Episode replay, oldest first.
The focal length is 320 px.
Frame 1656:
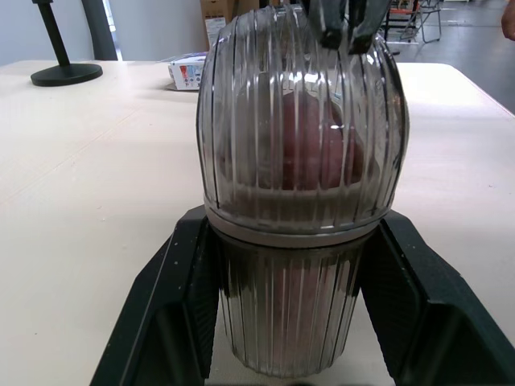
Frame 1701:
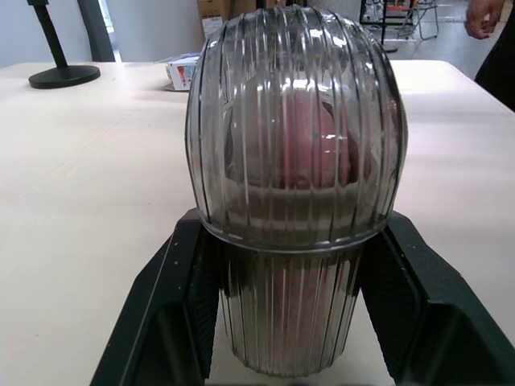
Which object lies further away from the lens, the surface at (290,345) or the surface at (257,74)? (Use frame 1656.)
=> the surface at (290,345)
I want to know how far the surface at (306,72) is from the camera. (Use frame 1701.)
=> roughly 0.064m
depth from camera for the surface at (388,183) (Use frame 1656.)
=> roughly 0.066m
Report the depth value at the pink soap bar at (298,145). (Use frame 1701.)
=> roughly 0.061m
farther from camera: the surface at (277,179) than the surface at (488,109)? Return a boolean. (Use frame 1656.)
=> false
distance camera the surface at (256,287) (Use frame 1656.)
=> roughly 0.075m
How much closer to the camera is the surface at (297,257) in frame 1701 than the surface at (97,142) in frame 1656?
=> 0.214m
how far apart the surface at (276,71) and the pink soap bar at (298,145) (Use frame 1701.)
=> roughly 0.016m
